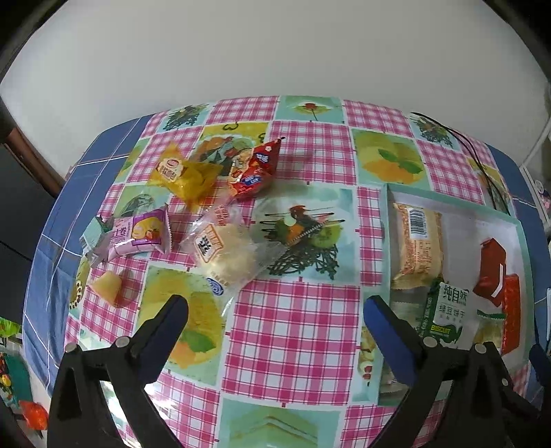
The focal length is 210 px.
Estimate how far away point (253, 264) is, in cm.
18.3
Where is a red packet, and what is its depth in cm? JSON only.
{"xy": [253, 167], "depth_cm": 21.9}
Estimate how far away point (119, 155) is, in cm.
35.0
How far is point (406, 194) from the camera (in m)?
0.217
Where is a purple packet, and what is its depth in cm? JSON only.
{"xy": [146, 232], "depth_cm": 21.1}
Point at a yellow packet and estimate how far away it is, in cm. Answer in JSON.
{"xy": [188, 179], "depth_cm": 23.0}
